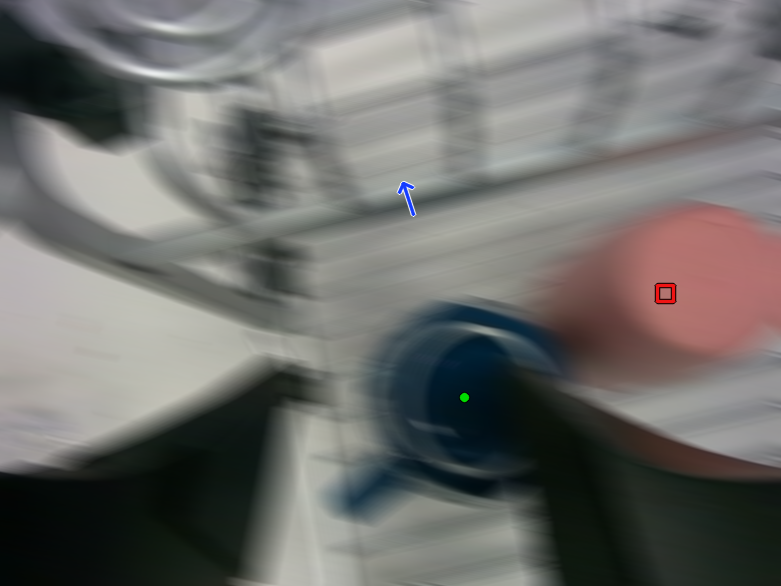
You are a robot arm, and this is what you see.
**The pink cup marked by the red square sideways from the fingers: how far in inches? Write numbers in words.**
three inches right

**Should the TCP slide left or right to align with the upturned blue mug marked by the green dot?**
right

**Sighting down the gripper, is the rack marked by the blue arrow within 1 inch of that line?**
no

